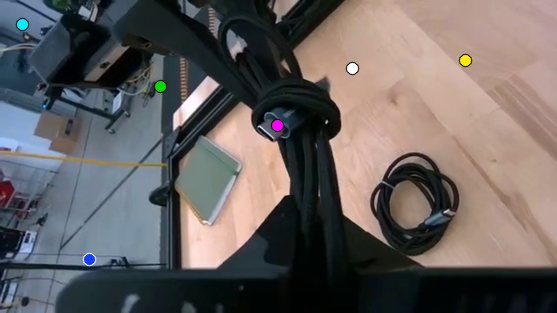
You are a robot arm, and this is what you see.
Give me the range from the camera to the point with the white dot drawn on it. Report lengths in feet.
1.3 ft.
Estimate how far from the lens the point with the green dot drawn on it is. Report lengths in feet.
11.5 ft.
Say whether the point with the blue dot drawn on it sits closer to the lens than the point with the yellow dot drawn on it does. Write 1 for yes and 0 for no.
0
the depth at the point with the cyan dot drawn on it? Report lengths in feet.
12.8 ft.
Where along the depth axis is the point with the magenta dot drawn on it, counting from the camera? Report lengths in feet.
0.3 ft.
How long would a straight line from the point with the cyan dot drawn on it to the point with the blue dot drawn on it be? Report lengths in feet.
11.2 ft.
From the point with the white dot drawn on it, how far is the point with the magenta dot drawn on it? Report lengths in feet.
1.1 ft.
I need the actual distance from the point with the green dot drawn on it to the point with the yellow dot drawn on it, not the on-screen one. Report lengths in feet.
12.2 ft.
